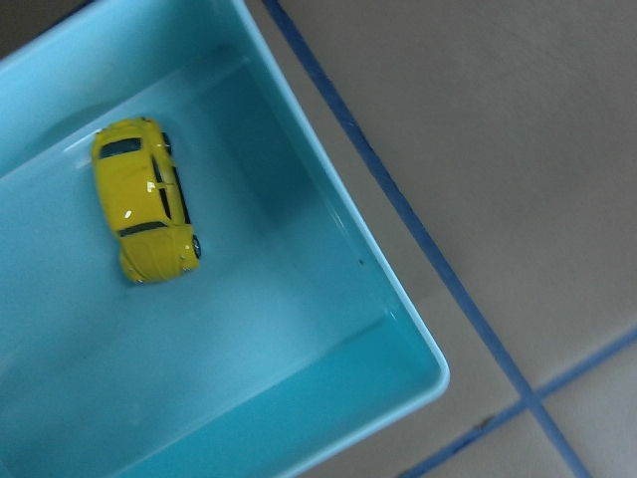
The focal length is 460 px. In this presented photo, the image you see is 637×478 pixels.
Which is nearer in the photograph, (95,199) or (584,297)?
(95,199)

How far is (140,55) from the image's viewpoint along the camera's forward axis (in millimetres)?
263

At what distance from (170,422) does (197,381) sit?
37 millimetres

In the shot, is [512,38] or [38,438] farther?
[38,438]

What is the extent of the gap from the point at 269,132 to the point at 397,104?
90 millimetres

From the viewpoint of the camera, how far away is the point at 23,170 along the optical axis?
0.306m

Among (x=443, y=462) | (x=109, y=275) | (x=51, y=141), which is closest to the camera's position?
(x=51, y=141)

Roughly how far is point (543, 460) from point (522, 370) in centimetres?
7.6

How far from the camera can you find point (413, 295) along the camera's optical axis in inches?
13.12

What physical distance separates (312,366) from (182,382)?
0.095 m

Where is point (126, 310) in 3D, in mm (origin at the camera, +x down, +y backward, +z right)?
(51, -323, -135)

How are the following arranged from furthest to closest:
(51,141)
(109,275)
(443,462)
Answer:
1. (443,462)
2. (109,275)
3. (51,141)

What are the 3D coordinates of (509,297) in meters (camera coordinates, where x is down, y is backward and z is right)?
(0.044, -0.336, 0.138)

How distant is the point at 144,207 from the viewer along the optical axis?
0.281 metres

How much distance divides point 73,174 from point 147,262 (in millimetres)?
83

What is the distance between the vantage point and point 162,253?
0.290 m

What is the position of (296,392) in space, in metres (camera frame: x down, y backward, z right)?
(0.102, -0.301, -0.015)

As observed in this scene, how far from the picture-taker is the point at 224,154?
31.2 cm

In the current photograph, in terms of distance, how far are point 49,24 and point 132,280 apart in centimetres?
17.5

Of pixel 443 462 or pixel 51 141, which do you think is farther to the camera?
pixel 443 462

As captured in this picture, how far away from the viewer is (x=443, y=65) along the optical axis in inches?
12.28

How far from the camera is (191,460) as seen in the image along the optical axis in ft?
0.980

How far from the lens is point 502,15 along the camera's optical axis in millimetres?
309
